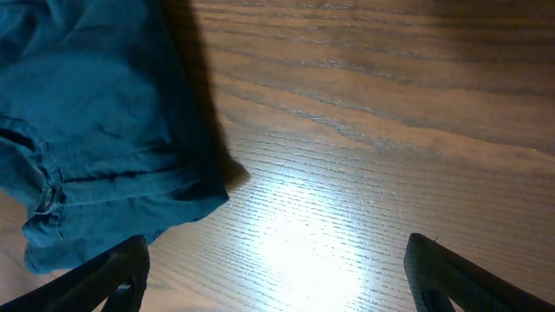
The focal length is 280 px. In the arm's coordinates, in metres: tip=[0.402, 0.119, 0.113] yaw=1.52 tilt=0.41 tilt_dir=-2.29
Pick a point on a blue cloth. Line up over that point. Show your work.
Blue cloth: at (108, 172)
Going straight down, the gripper lands at: (329, 173)
Error right in the picture ≈ -0.158 m
Error up in the picture ≈ -0.001 m
Picture right, in the arm's axes = (cos(yaw), sin(yaw)) = (cos(1.52), sin(1.52)) = (0.051, 0.999)
Picture up, in the arm's axes = (-sin(yaw), cos(yaw)) = (-0.999, 0.051)
Move = error right × picture right + error up × picture up = -0.158 × (0.051, 0.999) + (-0.001) × (-0.999, 0.051) = (-0.007, -0.158) m
New position = tip + move = (0.402, 0.119) + (-0.007, -0.158) = (0.395, -0.039) m
Length of the move = √((-0.007)² + (-0.158)²) = 0.158 m
Lined up before moving (within 0.02 m)? 0.158 ≥ 0.02, so no
